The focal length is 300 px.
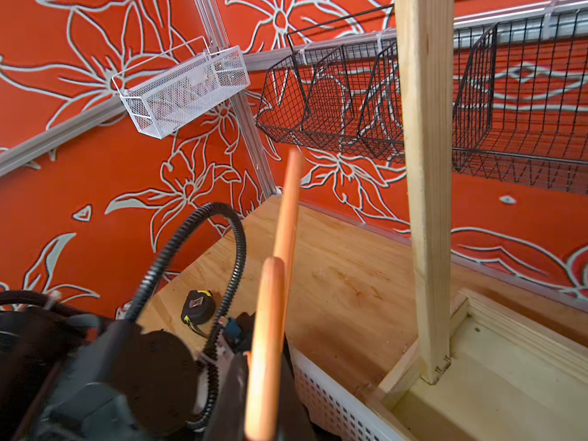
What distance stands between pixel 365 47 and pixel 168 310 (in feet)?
2.198

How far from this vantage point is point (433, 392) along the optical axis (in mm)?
469

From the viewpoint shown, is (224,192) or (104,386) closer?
(104,386)

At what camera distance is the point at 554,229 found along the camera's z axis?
0.507m

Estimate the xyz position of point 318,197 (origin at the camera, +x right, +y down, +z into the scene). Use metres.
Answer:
(0.064, -0.064, 0.873)

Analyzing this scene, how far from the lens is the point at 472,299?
0.509 m

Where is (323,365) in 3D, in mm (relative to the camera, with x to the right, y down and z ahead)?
(46, 227, 534)

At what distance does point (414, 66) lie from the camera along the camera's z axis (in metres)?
0.222

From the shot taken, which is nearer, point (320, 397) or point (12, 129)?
point (320, 397)

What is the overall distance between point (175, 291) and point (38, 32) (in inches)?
23.40

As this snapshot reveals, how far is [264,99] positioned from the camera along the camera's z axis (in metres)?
0.776

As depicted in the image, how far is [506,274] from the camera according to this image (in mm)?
601

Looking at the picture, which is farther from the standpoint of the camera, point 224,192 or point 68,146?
point 224,192

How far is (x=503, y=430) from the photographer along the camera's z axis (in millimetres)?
423

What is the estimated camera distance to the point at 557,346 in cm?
44.4

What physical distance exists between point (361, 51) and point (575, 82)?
26.7cm

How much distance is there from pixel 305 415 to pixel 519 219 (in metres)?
0.587

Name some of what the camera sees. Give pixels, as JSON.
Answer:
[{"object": "orange hanger", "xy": [264, 332]}]
